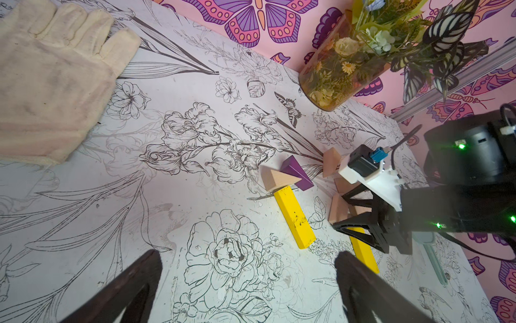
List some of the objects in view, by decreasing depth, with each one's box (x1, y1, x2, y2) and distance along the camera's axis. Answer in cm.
- flower vase: [299, 14, 390, 111]; 42.2 cm
- purple triangular block: [280, 155, 314, 191]; 31.5 cm
- natural wooden block: [261, 167, 302, 192]; 28.6 cm
- yellow rectangular block: [274, 186, 316, 249]; 28.2 cm

